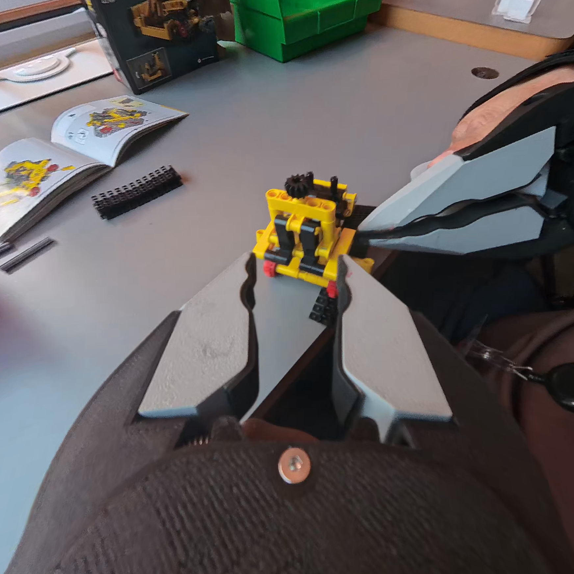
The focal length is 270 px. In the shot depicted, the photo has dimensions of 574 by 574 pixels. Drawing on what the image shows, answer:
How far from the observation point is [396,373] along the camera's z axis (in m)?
0.071

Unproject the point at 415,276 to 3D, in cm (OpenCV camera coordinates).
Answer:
(16.7, -1.4, 33.7)

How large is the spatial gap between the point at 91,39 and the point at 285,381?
18.32 inches

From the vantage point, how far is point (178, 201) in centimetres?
24.7

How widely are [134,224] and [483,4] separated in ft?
2.063

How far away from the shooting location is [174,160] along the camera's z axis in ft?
0.915

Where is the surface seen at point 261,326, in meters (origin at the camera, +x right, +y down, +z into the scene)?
(-0.017, 0.026, 0.180)

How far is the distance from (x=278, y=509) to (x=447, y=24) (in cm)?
61.3

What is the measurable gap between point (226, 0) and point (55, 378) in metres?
0.490

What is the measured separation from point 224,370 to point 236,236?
0.164 m

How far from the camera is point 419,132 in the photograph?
0.925ft

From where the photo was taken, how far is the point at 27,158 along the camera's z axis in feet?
0.871

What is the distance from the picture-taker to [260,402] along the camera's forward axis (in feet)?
0.510

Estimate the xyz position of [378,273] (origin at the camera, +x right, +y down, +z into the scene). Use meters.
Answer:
(0.073, -0.011, 0.206)

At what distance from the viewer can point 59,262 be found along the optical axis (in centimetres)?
21.8

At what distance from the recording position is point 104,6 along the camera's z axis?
277 mm

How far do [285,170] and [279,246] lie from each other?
5.07 inches

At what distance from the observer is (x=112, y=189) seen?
0.260 meters
